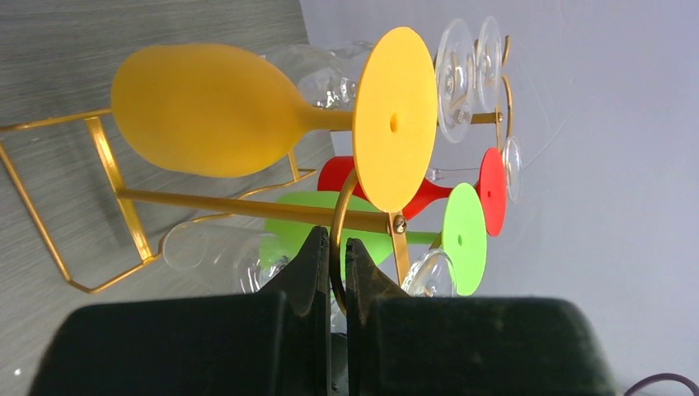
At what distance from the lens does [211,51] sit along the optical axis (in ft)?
0.642

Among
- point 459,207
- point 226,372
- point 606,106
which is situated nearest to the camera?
point 226,372

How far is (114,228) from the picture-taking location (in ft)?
1.210

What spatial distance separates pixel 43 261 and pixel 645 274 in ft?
2.571

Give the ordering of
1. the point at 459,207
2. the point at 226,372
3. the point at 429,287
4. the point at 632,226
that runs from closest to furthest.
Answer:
the point at 226,372
the point at 429,287
the point at 459,207
the point at 632,226

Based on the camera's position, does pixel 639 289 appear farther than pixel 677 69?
Yes

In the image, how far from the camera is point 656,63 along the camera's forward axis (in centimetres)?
43.3

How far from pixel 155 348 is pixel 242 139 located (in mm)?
165

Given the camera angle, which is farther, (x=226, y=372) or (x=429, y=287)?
(x=429, y=287)

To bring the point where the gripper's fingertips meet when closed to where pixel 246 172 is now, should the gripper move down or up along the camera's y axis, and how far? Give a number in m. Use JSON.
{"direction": "up", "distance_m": 0.034}

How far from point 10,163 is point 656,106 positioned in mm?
705

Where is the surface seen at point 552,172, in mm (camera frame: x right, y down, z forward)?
(318, -41, 554)

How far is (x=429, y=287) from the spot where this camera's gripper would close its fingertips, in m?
0.072

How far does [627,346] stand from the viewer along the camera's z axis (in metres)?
0.618

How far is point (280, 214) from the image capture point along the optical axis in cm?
21.7

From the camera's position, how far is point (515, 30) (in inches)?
19.31

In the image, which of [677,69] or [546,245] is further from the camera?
[546,245]

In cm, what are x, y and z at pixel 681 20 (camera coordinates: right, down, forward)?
(38.0, -20.5, 40.6)

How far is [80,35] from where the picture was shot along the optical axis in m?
0.334

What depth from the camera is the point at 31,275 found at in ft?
1.034

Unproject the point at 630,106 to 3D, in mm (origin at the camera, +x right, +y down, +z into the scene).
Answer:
(372, -122, 467)

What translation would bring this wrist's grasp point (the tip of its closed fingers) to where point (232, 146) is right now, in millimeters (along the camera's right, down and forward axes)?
(-59, -46, 40)

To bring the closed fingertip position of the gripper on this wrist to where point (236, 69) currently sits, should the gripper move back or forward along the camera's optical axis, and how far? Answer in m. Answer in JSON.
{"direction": "forward", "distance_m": 0.037}

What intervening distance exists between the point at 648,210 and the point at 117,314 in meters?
0.663

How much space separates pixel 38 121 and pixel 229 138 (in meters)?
0.249

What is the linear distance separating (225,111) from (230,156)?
0.024 metres

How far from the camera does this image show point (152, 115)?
197 millimetres
